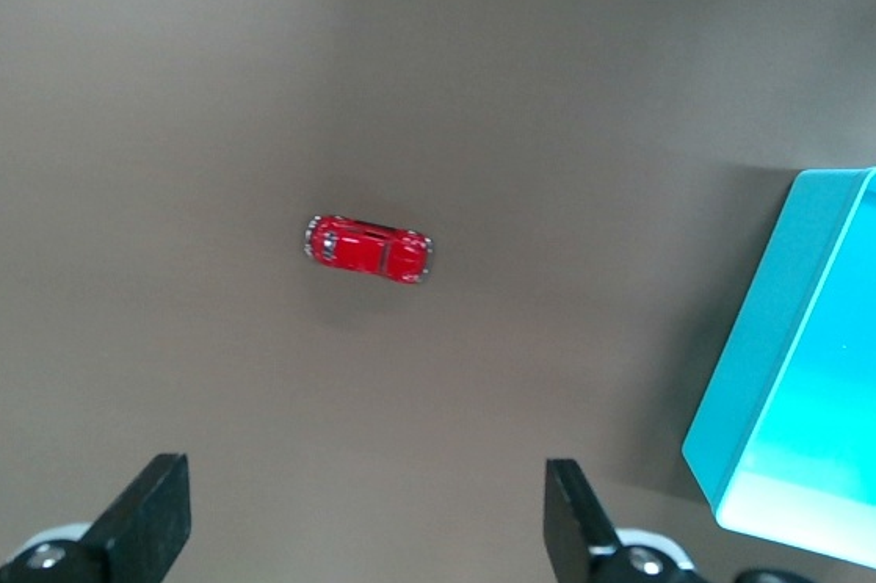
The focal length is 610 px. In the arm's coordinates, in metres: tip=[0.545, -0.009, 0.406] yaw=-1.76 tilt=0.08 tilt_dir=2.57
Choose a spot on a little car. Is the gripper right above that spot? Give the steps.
Little car: at (397, 254)
Spot straight below the gripper: (409, 233)
Offset right in the picture ≈ -0.010 m
Offset up in the picture ≈ -0.013 m
Picture right, in the arm's axes = (cos(yaw), sin(yaw)) = (cos(-1.76), sin(-1.76)) = (-0.188, -0.982)
Picture up, in the arm's axes = (-sin(yaw), cos(yaw)) = (0.982, -0.188)
Move = offset right * picture right + offset up * picture up = -0.010 * (-0.188, -0.982) + (-0.013) * (0.982, -0.188) = (-0.011, 0.012) m
New position = tip + move = (0.545, -0.009) + (-0.011, 0.012) = (0.534, 0.003) m
Length of the move = sqrt((-0.011)^2 + 0.012^2) = 0.016 m
Lined up (within 0.02 m)? 0.016 < 0.02, so yes
